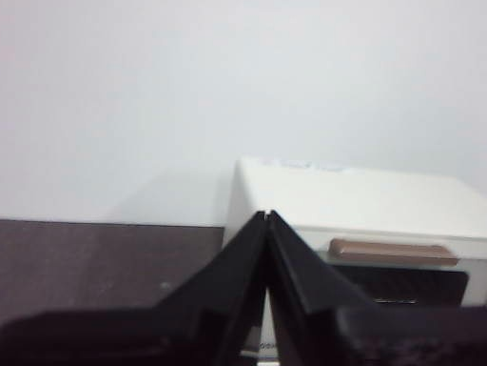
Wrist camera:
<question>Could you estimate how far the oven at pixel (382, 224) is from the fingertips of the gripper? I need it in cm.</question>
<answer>39.3 centimetres</answer>
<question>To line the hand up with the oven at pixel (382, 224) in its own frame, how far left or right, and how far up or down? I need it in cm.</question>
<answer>right by 13.1 centimetres / down by 19.1 centimetres</answer>
